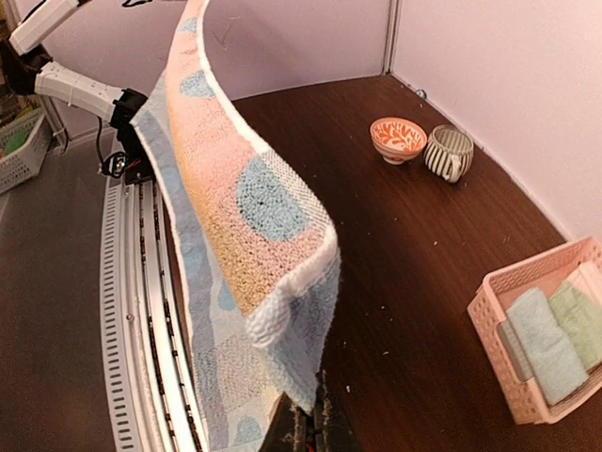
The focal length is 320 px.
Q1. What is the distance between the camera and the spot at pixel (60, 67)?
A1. roughly 46.0 cm

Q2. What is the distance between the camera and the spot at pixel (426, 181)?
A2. roughly 58.7 cm

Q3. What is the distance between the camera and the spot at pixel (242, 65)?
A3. roughly 79.2 cm

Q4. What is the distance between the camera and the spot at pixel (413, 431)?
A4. roughly 31.4 cm

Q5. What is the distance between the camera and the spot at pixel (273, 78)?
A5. roughly 85.6 cm

